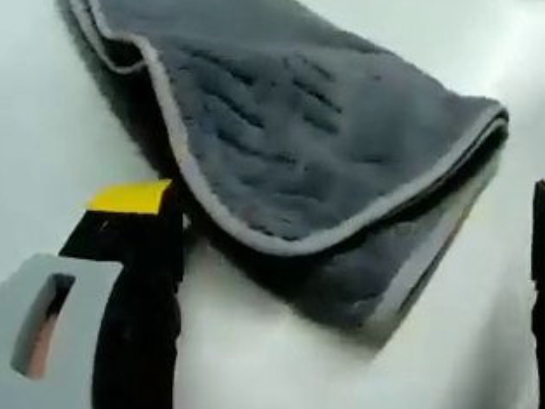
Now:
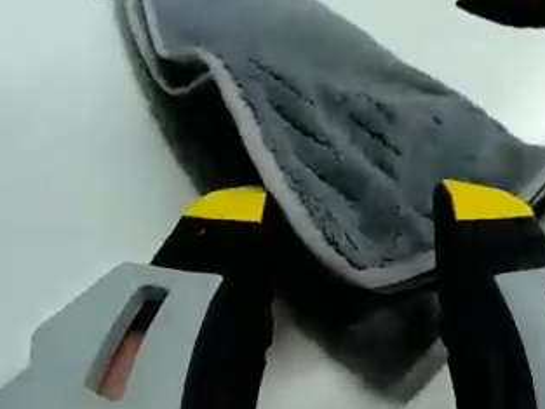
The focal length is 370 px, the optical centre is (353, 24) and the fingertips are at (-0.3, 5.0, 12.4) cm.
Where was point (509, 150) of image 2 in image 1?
[445, 101]
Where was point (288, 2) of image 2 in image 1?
out of view
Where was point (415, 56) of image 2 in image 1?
[350, 21]
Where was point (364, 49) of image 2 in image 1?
[300, 17]
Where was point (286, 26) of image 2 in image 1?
[224, 1]
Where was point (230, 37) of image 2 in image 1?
[171, 11]
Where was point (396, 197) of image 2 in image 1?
[332, 155]
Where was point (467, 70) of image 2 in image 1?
[400, 31]
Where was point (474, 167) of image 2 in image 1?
[415, 118]
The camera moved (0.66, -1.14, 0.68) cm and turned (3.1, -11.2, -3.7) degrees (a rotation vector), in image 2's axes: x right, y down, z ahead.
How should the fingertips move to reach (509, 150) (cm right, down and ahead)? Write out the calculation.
Match in image 1: (445, 101)
Lens distortion: too large to triangulate
Depth by eye ≈ 19.3 cm
Right of the camera ≈ 9.1 cm
Down from the camera ≈ 7.3 cm
Offset = (right, down, depth) − fingertips = (9.1, 7.3, 19.3) − (-0.3, 5.0, 12.4) = (9.4, 2.3, 6.9) cm
Is that point where the fingertips would close? no
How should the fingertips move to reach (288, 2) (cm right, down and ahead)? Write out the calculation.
Match in image 1: out of view, so can't triangulate
Depth by eye ≈ 32.4 cm
Right of the camera = (x − centre x) × depth ÷ focal length = (288 − 353) × 32.4 ÷ 370 = -5.7 cm
Down from the camera = (y − centre y) × depth ÷ focal length = (2 − 24) × 32.4 ÷ 370 = -1.9 cm
Offset = (right, down, depth) − fingertips = (-5.7, -1.9, 32.4) − (-0.3, 5.0, 12.4) = (-5.4, -6.9, 20.0) cm
Is that point where the fingertips would close? no
